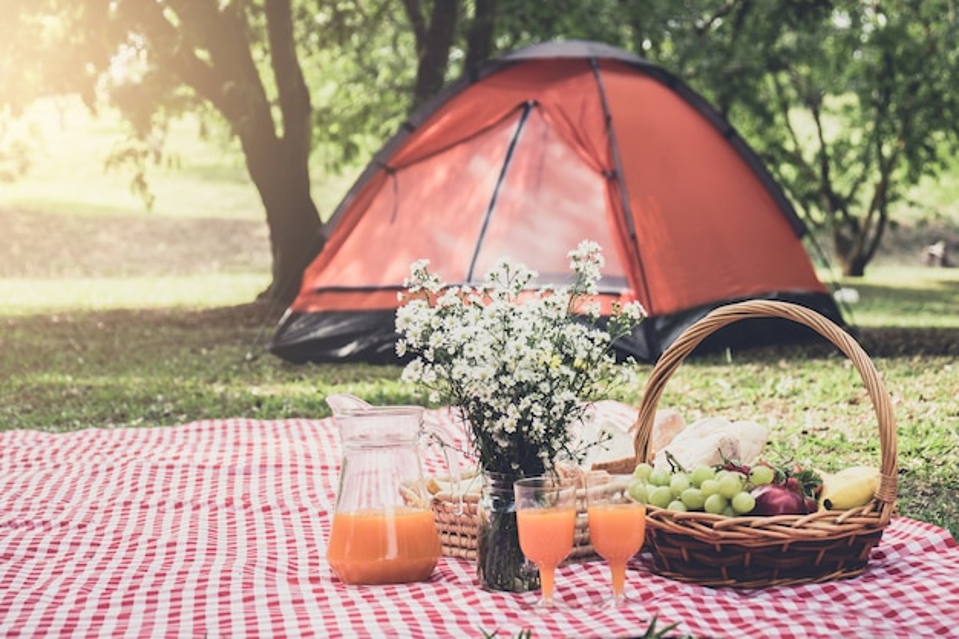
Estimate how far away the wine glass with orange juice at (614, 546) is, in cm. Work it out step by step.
Opposite edges: (614, 476), (623, 606)
True size ≈ 28.5 cm
Size in the image = sqrt((623 - 614)^2 + (606 - 476)^2) = 130 px
Focal length ≈ 1320 px
Depth = focal length * true size / size in the image = 1320 * 28.5 / 130 = 289.4 cm
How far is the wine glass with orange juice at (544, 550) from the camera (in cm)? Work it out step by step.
Opposite edges: (543, 476), (549, 609)
True size ≈ 28.6 cm
Size in the image = sqrt((549 - 543)^2 + (609 - 476)^2) = 133 px
Depth = focal length * true size / size in the image = 1320 * 28.6 / 133 = 283.8 cm
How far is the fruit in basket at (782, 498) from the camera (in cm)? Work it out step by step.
Opposite edges: (750, 512), (807, 512)
True size ≈ 13.2 cm
Size in the image = 807 - 750 = 57 px
Depth = focal length * true size / size in the image = 1320 * 13.2 / 57 = 305.7 cm
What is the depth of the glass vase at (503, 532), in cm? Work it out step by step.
Opposite edges: (508, 474), (507, 592)
True size ≈ 26.7 cm
Size in the image = sqrt((508 - 507)^2 + (592 - 474)^2) = 118 px
Depth = focal length * true size / size in the image = 1320 * 26.7 / 118 = 298.7 cm
